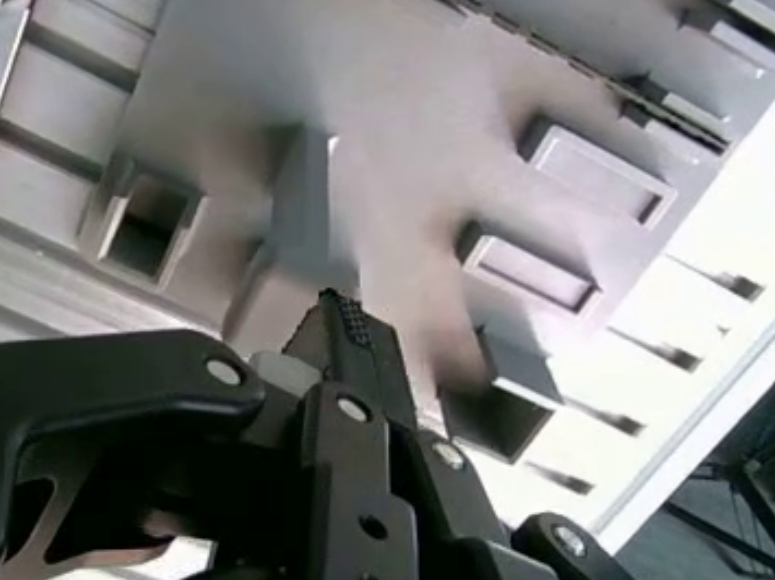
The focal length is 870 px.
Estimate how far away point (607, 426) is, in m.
0.41
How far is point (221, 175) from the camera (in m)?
0.34
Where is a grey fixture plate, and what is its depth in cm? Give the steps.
Position in the image: (280, 38)
Edges: (158, 36), (709, 181)
Apparent span = √((709 − 158)² + (181 − 36)²) = 570 px
Physical span ≈ 21.9 cm
Depth = focal length × physical span / apparent span = 870 × 21.9 / 570 = 33.4 cm
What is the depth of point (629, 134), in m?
0.33
